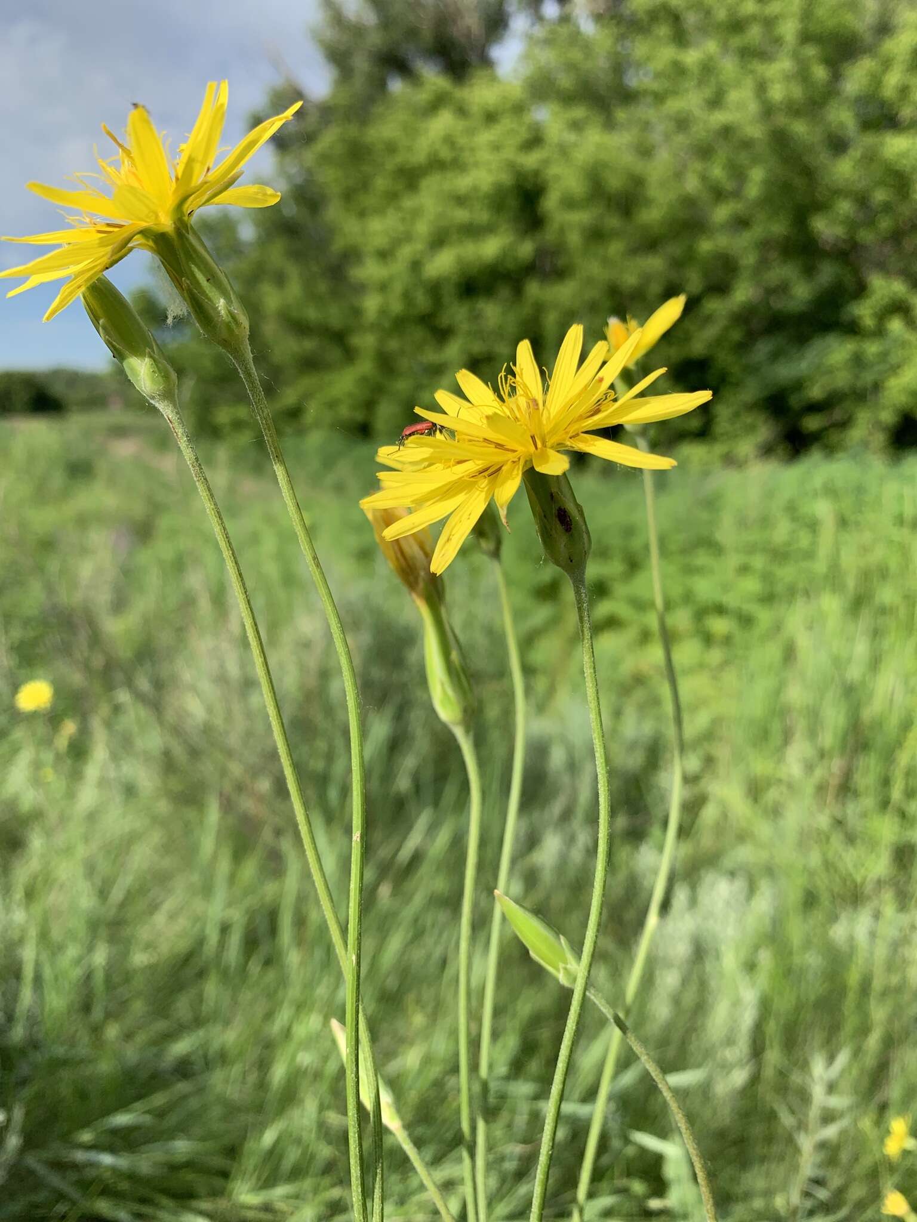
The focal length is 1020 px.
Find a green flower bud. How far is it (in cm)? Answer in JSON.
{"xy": [444, 663], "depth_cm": 18.1}
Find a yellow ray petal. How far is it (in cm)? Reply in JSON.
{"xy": [82, 200], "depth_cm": 12.8}
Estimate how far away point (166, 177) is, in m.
0.134
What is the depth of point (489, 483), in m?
0.138
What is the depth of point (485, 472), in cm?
14.2
